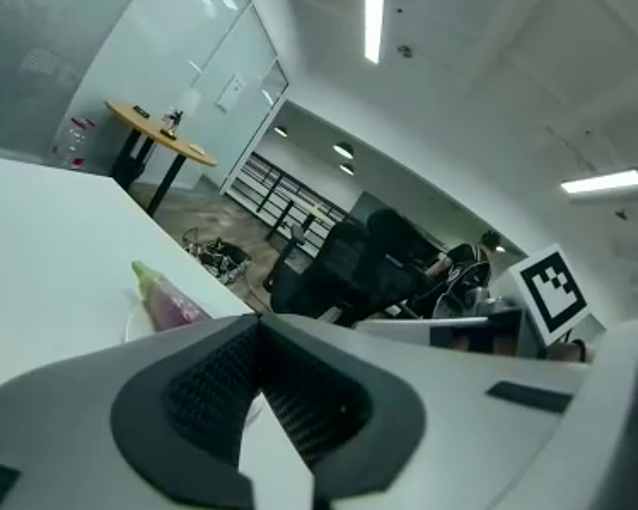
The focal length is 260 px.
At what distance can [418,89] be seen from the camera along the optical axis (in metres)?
3.469

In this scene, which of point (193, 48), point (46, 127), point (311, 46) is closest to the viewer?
point (46, 127)

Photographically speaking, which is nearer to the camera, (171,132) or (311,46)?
(171,132)

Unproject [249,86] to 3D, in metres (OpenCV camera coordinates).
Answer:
(-0.852, -2.259, 2.883)

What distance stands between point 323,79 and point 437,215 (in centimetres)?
303.7

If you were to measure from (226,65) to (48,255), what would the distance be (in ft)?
9.993

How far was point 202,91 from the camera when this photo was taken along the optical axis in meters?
2.191

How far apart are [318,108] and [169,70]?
103.95 inches

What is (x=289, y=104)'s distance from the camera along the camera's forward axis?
13.144ft

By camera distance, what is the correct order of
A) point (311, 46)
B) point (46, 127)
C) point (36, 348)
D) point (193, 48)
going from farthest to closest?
point (311, 46)
point (193, 48)
point (46, 127)
point (36, 348)

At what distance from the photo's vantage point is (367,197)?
4.485 meters

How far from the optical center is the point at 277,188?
4.184m

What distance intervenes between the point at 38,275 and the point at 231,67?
3.163 m

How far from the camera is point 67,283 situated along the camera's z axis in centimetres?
17.6

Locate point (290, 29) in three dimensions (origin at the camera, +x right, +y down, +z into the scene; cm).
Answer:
(-22.9, -310.3, 273.5)

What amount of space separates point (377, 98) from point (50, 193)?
14.475 feet

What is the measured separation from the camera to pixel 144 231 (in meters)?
0.348

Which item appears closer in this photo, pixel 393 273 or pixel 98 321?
pixel 98 321

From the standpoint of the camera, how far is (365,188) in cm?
444.9

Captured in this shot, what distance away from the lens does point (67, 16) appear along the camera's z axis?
630 millimetres

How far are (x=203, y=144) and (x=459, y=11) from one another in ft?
11.958

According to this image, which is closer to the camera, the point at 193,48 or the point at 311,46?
the point at 193,48

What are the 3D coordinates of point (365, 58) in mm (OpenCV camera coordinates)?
(870, -2878, 3252)
